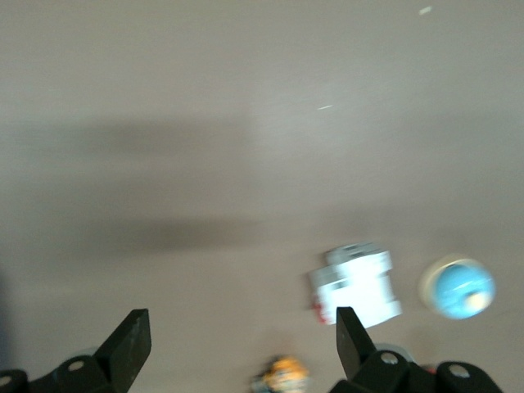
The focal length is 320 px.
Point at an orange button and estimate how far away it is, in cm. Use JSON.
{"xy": [282, 376], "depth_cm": 33.0}
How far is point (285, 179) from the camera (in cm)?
31.2
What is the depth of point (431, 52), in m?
0.302
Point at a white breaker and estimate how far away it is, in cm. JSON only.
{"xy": [358, 286], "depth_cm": 30.6}
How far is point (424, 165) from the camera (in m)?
0.325
